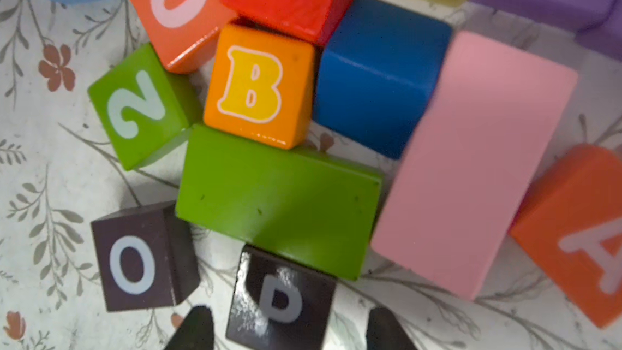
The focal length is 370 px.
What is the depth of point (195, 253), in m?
0.13
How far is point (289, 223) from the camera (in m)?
0.11
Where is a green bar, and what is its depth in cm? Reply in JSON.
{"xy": [295, 202], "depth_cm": 10.8}
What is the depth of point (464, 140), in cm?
9.5
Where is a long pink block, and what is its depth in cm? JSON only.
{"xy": [481, 138], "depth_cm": 9.4}
